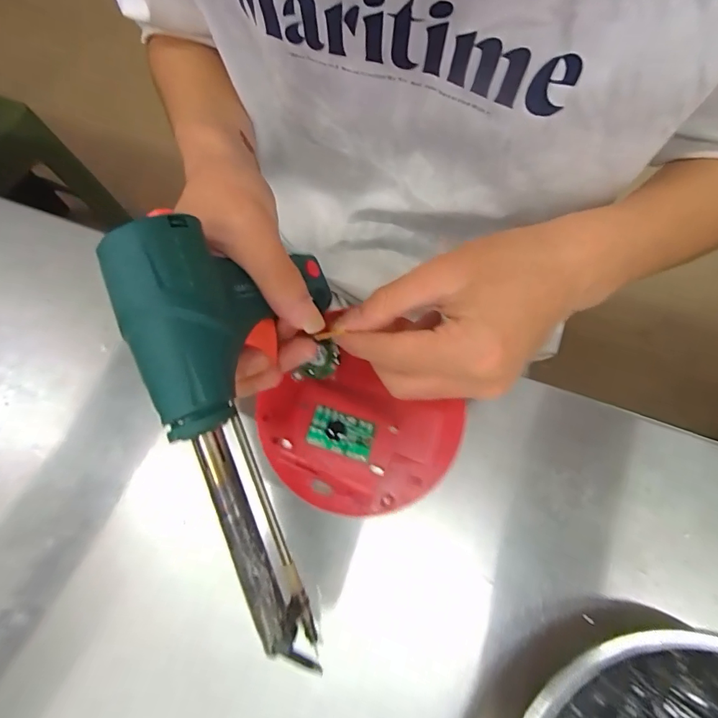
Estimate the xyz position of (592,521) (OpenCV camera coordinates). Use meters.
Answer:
(0.740, 0.497, 1.524)

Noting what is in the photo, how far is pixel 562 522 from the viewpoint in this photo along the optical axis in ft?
5.094

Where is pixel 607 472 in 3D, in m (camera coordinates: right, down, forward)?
(0.817, 0.355, 1.560)

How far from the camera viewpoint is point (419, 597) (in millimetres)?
1526

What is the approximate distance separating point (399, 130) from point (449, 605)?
5.077 feet

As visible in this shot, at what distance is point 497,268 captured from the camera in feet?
0.719

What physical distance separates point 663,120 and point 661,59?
3.4 cm

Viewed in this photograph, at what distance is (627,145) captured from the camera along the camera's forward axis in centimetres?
24.0

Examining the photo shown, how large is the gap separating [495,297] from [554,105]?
11.3 centimetres

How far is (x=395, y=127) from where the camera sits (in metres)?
0.285

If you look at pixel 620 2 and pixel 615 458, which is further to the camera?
pixel 615 458

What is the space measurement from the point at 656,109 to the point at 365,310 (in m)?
0.180

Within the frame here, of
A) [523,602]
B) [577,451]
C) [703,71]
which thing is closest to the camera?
[703,71]

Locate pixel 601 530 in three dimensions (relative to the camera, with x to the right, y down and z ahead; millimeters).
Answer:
(755, 516, 1504)

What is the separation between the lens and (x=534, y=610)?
145.3 cm

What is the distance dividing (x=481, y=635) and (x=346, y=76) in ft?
5.107

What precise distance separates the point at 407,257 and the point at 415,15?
0.198 meters

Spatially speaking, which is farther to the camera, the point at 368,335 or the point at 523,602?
the point at 523,602

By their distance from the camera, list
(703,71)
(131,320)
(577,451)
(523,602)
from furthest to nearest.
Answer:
1. (577,451)
2. (523,602)
3. (703,71)
4. (131,320)

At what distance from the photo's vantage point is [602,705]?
23.8 cm

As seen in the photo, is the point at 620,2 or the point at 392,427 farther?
the point at 392,427

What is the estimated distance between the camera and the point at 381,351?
0.761 feet

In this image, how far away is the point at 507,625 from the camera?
1435 mm
